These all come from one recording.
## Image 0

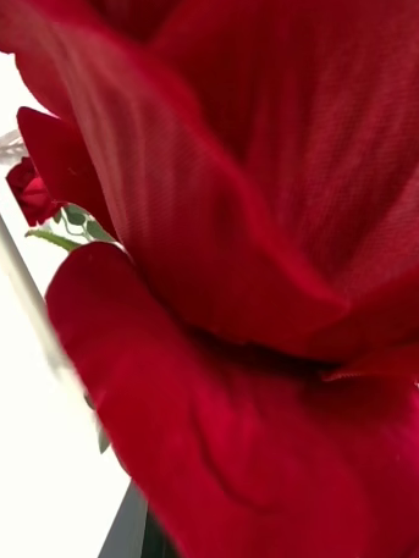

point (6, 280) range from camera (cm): 58.0
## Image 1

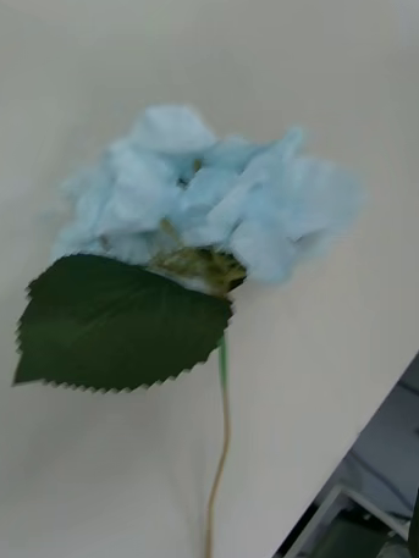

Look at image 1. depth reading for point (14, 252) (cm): 26.4
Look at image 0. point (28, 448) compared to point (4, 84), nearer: point (28, 448)
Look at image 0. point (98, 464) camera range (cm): 64.8
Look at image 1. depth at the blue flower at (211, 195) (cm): 20.7
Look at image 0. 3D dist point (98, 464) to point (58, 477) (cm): 8.7
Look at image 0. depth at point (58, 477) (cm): 56.7
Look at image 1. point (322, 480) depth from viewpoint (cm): 41.8
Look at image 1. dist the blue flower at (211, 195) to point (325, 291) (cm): 22.7
